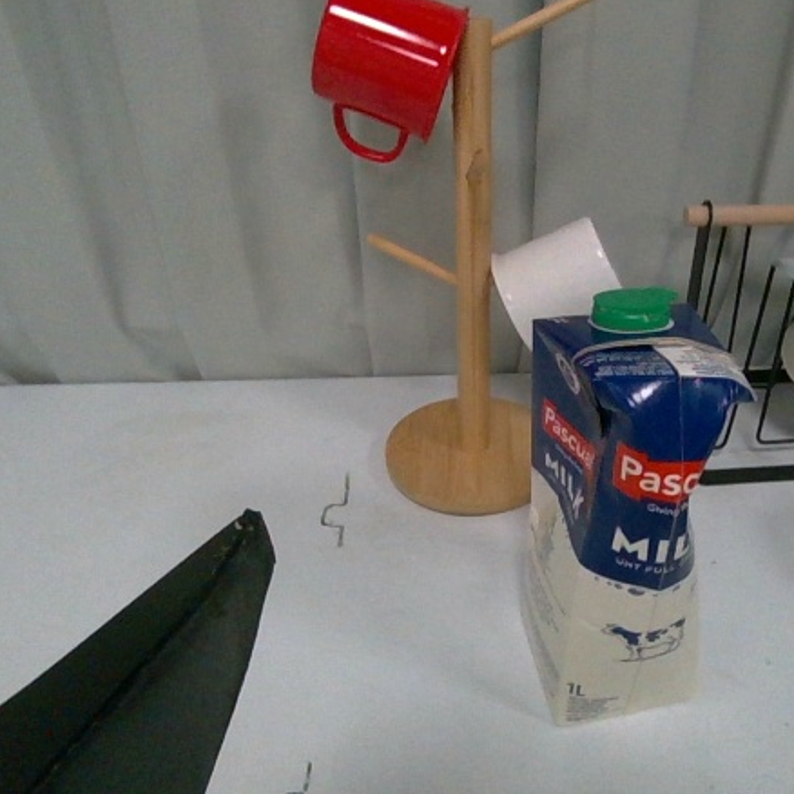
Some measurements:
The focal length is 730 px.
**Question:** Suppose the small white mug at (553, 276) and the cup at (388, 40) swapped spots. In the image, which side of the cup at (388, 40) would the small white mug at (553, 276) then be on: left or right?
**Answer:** left

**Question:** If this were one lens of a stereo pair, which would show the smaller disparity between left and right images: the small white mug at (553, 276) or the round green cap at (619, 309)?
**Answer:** the small white mug

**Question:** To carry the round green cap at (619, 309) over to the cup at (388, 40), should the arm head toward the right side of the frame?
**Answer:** no

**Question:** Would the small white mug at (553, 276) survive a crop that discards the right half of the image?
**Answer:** no

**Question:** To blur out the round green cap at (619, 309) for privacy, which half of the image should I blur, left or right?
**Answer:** right

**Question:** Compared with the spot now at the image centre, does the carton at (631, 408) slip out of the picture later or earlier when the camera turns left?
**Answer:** earlier

